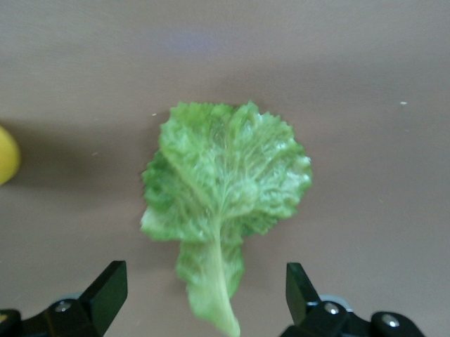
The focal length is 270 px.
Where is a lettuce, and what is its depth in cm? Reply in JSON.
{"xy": [227, 173], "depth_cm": 17.6}
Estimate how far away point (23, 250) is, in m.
0.206
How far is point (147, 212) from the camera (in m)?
0.197
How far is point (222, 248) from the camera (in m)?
0.196
